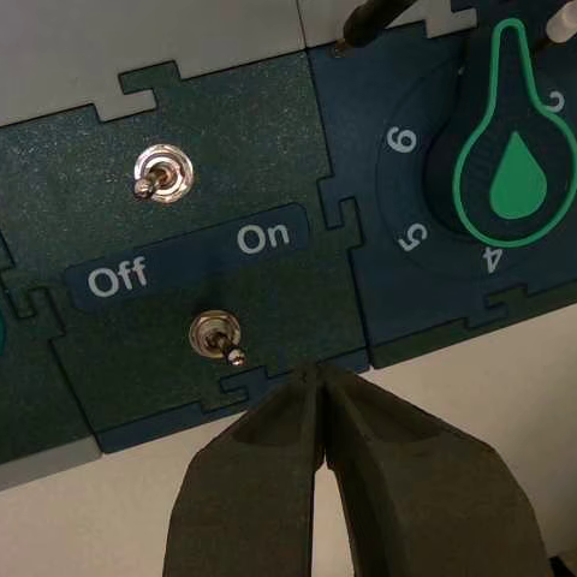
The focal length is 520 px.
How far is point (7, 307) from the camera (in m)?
0.155
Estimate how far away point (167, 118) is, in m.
0.147
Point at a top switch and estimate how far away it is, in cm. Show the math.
Pixel: (164, 174)
Edges: (132, 174), (194, 174)
Apparent span = 194 - 132 = 62 px
True span: about 1.8 cm
Distance from the camera = focal length * true span / apparent span = 520 * 1.8 / 62 = 15.1 cm
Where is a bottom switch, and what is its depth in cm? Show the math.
Pixel: (216, 338)
Edges: (189, 338), (241, 338)
Apparent span = 241 - 189 = 52 px
True span: about 1.7 cm
Distance from the camera = focal length * true span / apparent span = 520 * 1.7 / 52 = 17.0 cm
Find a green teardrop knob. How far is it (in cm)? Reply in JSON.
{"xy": [512, 162], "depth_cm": 15.1}
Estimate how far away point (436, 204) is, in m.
0.164
